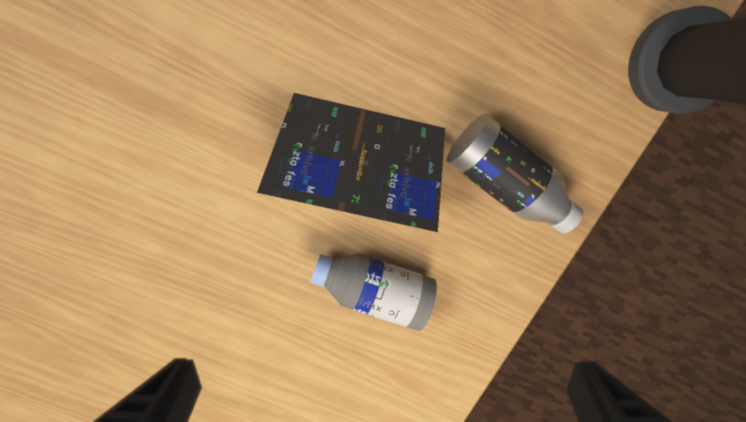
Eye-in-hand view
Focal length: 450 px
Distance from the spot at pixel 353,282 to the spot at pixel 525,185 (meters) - 0.178 m
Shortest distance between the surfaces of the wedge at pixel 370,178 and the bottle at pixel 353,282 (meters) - 0.061 m
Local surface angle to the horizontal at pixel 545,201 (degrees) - 3 degrees
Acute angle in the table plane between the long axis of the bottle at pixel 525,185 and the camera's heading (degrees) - 54 degrees
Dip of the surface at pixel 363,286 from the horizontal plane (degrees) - 21 degrees
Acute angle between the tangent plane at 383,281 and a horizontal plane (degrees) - 42 degrees
